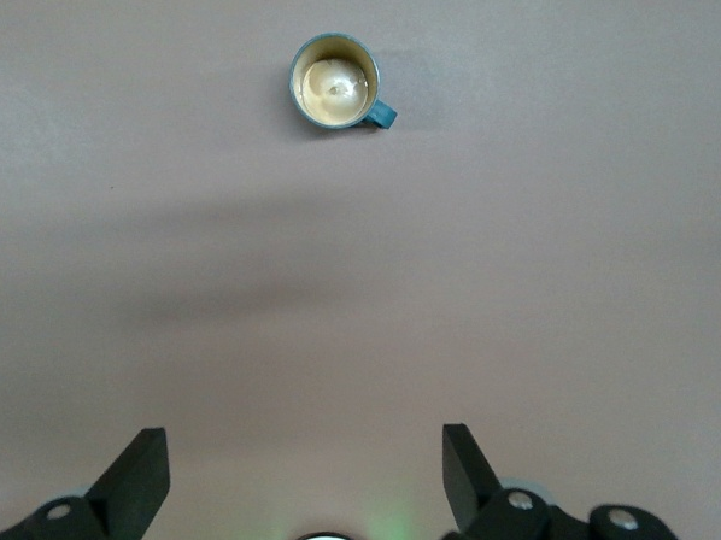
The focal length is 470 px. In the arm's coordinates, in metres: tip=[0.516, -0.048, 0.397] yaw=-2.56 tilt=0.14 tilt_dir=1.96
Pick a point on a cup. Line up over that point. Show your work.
Cup: pixel (333, 72)
Spot straight below the gripper: (334, 226)
Gap right in the picture ~ 0.001 m
Gap up in the picture ~ 0.169 m
Picture right, in the arm's axes = (cos(yaw), sin(yaw)) = (cos(-2.56), sin(-2.56)) = (-0.836, -0.549)
Picture up, in the arm's axes = (-sin(yaw), cos(yaw)) = (0.549, -0.836)
Move = gap right * picture right + gap up * picture up = 0.001 * (-0.836, -0.549) + 0.169 * (0.549, -0.836) = (0.092, -0.142) m
Target = tip + move = (0.516, -0.048) + (0.092, -0.142) = (0.608, -0.190) m
Distance to move = sqrt(0.092**2 + (-0.142)**2) = 0.169 m
Already lined up (within 0.02 m)? 0.169 >= 0.02, so no
